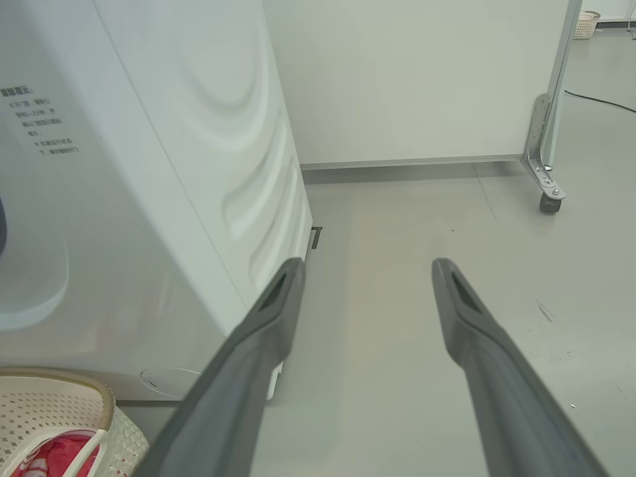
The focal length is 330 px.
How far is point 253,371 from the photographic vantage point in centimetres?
7.1

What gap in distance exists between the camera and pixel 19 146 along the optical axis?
0.235m

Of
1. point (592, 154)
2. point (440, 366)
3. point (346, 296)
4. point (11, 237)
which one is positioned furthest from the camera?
point (592, 154)

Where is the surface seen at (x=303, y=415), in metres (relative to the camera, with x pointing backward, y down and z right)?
(-0.491, 0.273, -0.026)

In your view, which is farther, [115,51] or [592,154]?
[592,154]

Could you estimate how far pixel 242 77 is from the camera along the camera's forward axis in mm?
461

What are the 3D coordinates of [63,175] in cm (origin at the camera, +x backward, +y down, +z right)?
(-24.6, -4.4, -17.7)

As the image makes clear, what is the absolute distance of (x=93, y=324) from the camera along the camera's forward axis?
1.226 ft

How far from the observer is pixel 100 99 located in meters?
0.227

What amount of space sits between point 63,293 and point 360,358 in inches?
16.26

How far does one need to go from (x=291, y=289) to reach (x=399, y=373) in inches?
19.23

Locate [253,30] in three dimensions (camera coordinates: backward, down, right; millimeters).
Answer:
(-515, -307, -96)

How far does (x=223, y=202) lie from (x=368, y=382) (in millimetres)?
355

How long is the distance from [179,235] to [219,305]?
3.72 inches

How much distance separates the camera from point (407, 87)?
77.3 cm

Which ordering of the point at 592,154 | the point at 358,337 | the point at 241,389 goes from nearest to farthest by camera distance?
the point at 241,389
the point at 358,337
the point at 592,154

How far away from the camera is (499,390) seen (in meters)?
0.060

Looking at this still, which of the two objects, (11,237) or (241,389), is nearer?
(241,389)

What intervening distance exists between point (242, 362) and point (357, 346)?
1.734 ft

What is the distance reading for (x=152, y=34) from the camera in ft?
0.925

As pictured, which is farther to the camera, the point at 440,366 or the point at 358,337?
the point at 358,337

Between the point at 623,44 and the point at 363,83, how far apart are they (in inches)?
89.28

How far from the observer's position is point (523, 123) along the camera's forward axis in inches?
30.63
